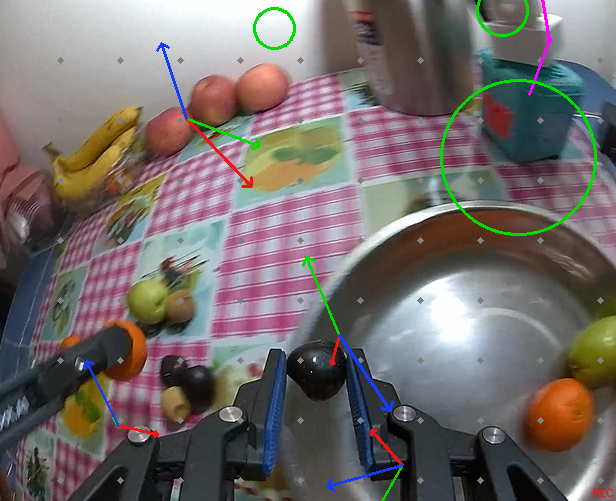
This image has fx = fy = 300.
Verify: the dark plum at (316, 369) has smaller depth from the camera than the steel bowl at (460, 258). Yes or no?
Yes

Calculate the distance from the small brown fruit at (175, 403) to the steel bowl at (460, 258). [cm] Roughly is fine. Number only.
22

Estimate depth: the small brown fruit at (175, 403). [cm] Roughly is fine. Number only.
17

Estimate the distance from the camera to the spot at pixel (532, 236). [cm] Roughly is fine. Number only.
15

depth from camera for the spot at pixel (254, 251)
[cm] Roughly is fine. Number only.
25

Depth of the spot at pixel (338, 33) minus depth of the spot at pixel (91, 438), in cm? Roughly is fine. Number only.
15

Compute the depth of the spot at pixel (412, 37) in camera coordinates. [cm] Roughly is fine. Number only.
21

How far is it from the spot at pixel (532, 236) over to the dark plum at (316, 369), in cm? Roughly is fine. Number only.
16

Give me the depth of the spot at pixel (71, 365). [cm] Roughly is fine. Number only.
8

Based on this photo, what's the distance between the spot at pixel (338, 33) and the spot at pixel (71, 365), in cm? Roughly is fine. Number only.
46

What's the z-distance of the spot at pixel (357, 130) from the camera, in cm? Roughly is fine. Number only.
29

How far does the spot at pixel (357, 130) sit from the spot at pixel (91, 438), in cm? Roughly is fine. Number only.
42

